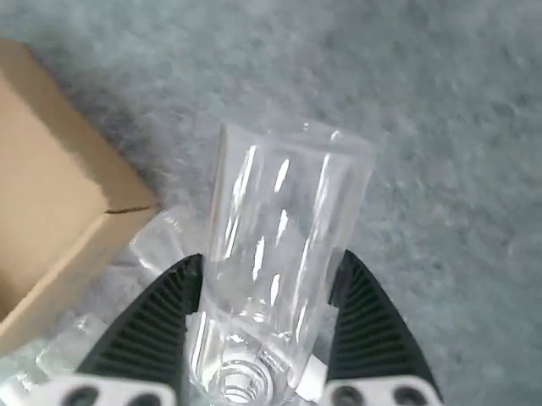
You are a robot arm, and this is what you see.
From the camera, how far is the spot at pixel (386, 339)?
~94 mm
depth of the spot at pixel (103, 19)
~245 mm
I need the depth offset of the spot at pixel (93, 121) relative to the spot at pixel (497, 340), please.
~49 mm
Give me the range from the camera to the spot at pixel (446, 336).
~211 mm
Length of the straight line joining the spot at pixel (497, 340) and the spot at pixel (386, 339)?
~149 mm
quick q: the spot at pixel (313, 35) under 100 mm from the cam? (yes/no)
No
Let me know the depth of the spot at pixel (193, 236).
~246 mm
